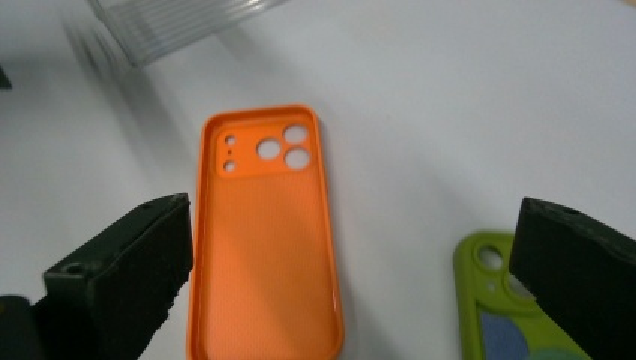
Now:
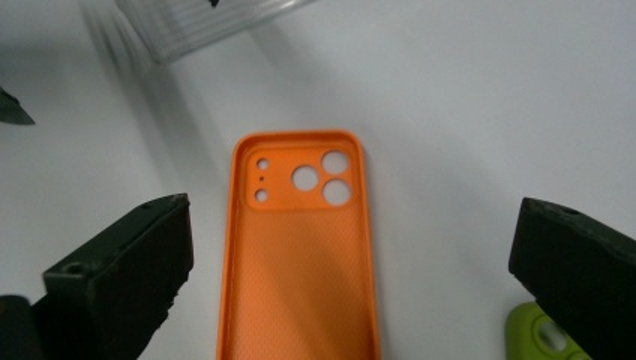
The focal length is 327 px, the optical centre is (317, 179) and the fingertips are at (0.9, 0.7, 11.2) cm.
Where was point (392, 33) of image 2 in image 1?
[344, 27]
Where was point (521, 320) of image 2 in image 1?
[463, 247]
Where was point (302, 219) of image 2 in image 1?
[266, 183]
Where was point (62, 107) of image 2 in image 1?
[45, 109]
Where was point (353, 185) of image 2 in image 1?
[311, 151]
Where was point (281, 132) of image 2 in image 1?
[245, 110]
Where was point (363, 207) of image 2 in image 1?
[320, 168]
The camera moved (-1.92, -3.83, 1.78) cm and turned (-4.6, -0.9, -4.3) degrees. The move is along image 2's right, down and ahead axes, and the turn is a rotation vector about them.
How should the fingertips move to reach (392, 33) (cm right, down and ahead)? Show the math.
In image 1: (344, 27)
Lens distortion: small
Without the rotation = (344, 27) rotated by (4.6, 0.9, 4.3) degrees = (363, -4)
Parallax in y = -4 - 33 = -37 px
Pixels from centre = -4 - 179 = -183 px
Depth = (focal length * move down - pixels from centre * move ahead) / parallax = (327 * (-3.83) - (-183) * 1.78) / (-37) = (-1252.41 - (-325.74)) / (-37) = -926.67 / (-37) = 25.0 cm
Right of the camera = (x - centre x) * depth / focal length = (392 - 317) * 25.0 / 327 = 5.7 cm
Down from the camera = (y - centre y) * depth / focal length = (33 - 179) * 25.0 / 327 = -11.2 cm
From the fingertips = (right, down, depth) - fingertips = (5.7, -11.2, 25.0) - (0.9, 0.7, 11.2) = (4.8, -11.9, 13.8) cm
Between the fingers? no
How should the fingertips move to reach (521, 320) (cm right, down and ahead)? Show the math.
In image 1: (463, 247)
Lens distortion: small
Without the rotation = (463, 247) rotated by (4.6, 0.9, 4.3) degrees = (462, 231)
Parallax in y = 231 - 320 = -89 px
Pixels from centre = 231 - 179 = 52 px
Depth = (focal length * move down - pixels from centre * move ahead) / parallax = (327 * (-3.83) - 52 * 1.78) / (-89) = (-1252.41 - 92.56) / (-89) = -1344.97 / (-89) = 15.1 cm
Right of the camera = (x - centre x) * depth / focal length = (521 - 317) * 15.1 / 327 = 9.4 cm
Down from the camera = (y - centre y) * depth / focal length = (320 - 179) * 15.1 / 327 = 6.5 cm
From the fingertips = (right, down, depth) - fingertips = (9.4, 6.5, 15.1) - (0.9, 0.7, 11.2) = (8.5, 5.8, 3.9) cm
Between the fingers? no
